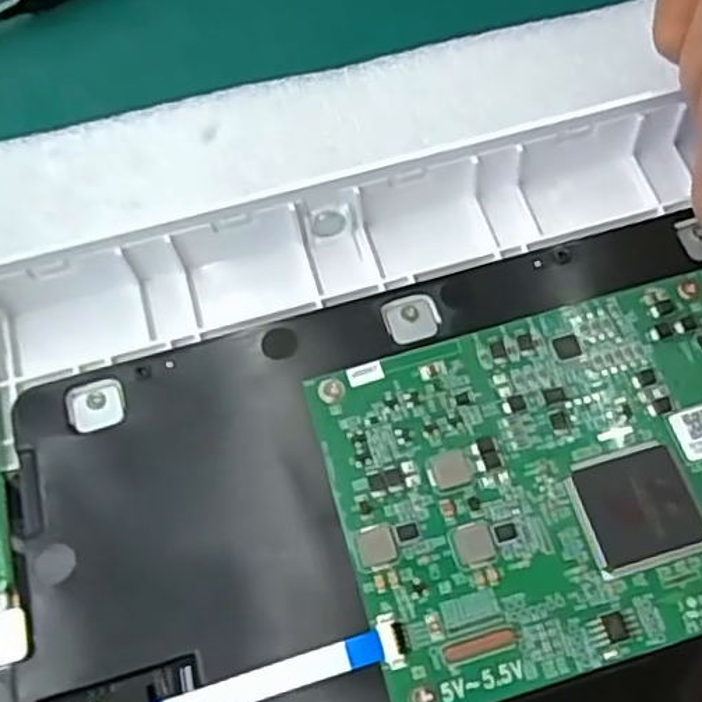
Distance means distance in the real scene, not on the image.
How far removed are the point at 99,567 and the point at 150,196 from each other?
0.097 m

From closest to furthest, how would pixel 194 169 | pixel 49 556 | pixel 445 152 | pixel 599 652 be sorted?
pixel 599 652, pixel 49 556, pixel 445 152, pixel 194 169

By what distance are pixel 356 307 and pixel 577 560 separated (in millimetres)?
72

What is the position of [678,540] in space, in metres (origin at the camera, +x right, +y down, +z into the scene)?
(0.061, 0.035, 0.146)

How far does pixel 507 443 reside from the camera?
0.518 ft

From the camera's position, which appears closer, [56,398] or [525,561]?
[525,561]

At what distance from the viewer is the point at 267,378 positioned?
17.2 centimetres

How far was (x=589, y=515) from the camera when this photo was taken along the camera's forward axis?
15.0 centimetres

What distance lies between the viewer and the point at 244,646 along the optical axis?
0.147 m

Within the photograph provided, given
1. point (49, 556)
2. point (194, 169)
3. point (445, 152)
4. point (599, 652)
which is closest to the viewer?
point (599, 652)

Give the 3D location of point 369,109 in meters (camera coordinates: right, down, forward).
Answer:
(0.005, -0.063, 0.217)

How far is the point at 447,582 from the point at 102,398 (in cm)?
8.3

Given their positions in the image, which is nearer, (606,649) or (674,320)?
(606,649)

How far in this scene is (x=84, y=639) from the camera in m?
0.151

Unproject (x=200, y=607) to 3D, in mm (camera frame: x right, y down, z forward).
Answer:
(-28, 48, 152)

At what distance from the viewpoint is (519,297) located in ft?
0.584

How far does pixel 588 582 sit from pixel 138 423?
0.313 feet

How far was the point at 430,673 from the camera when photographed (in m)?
0.139

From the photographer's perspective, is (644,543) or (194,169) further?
(194,169)

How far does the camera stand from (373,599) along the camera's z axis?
146 millimetres

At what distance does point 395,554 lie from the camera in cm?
14.9

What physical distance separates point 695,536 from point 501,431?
41mm

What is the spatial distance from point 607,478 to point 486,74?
0.121 metres
